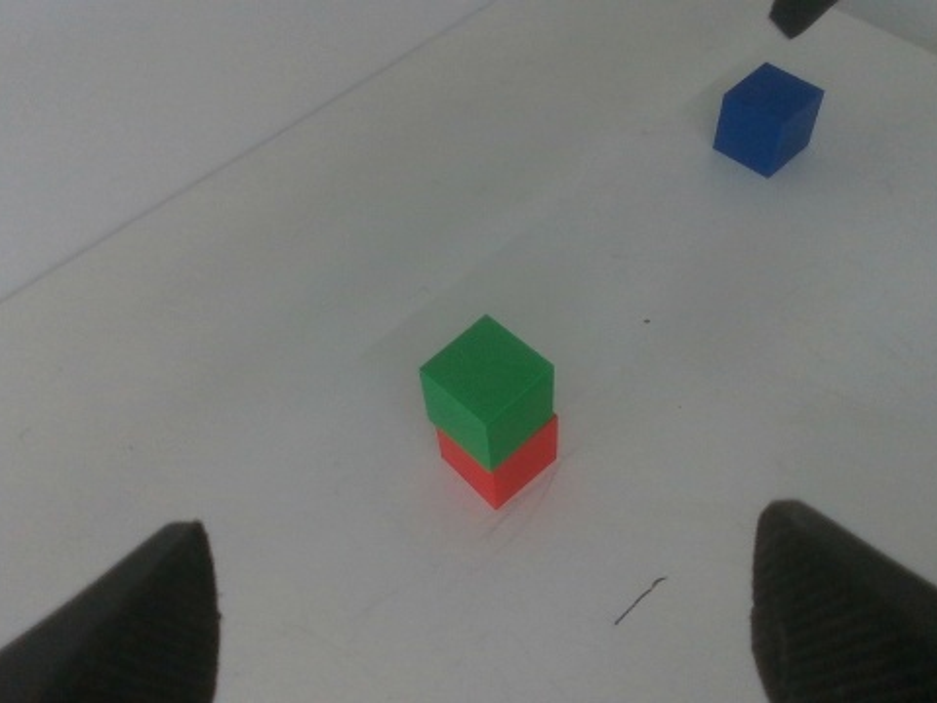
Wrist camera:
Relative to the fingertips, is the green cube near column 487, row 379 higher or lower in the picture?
higher
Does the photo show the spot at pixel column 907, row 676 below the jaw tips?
yes
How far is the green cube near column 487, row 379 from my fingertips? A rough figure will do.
33 cm
